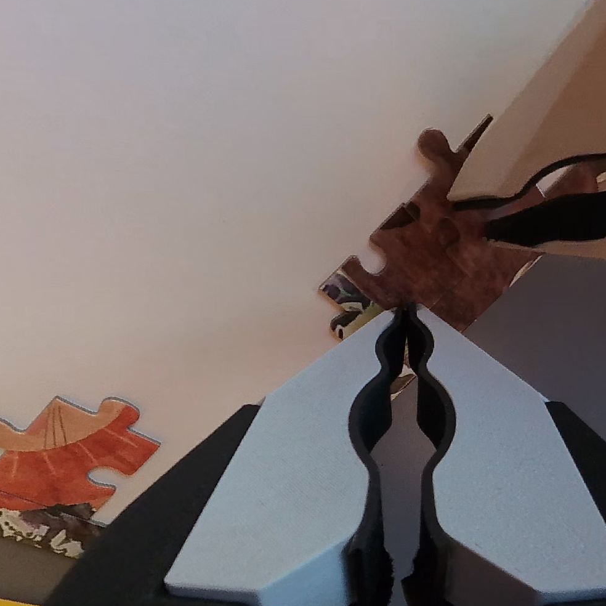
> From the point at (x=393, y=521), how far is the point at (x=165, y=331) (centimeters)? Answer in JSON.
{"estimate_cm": 11.9}
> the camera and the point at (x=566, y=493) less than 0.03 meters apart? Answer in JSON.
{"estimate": false}
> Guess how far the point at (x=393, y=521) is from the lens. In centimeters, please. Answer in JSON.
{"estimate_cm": 19.2}
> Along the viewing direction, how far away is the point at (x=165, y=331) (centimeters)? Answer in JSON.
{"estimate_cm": 14.5}
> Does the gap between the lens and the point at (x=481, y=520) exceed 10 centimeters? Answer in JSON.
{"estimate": false}
